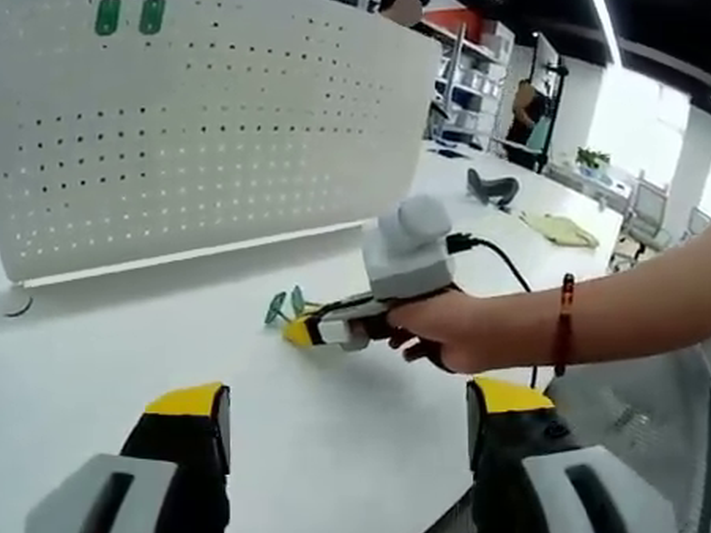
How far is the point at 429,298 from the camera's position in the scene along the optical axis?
9.85 inches

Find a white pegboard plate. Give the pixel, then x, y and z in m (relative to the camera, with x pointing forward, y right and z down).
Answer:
(193, 112), at (0.327, -0.191, -0.176)

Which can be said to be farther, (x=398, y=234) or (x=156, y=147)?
(x=156, y=147)

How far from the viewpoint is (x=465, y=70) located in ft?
11.712

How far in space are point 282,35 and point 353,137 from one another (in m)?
0.208

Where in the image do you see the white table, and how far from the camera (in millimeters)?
(114, 349), 264 millimeters

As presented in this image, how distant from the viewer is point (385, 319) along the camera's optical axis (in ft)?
0.874

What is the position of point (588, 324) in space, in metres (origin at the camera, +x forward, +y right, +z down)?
(0.178, 0.153, 0.042)

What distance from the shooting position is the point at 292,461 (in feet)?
0.753

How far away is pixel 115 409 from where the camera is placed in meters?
0.214

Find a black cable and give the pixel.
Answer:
[505, 262]

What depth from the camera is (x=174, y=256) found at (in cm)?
41.2

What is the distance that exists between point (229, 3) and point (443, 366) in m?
0.443

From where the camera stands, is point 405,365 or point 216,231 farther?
point 216,231

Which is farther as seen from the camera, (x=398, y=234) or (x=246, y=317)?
(x=246, y=317)

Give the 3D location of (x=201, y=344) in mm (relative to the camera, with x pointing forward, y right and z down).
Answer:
(309, -156, 83)

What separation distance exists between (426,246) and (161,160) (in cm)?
31.5

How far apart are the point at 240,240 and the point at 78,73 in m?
0.327

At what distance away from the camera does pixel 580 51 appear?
11.827ft

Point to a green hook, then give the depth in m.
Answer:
(276, 308), 0.352 m

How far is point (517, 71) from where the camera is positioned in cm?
427.9

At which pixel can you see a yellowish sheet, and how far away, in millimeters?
(558, 227), 860 millimeters
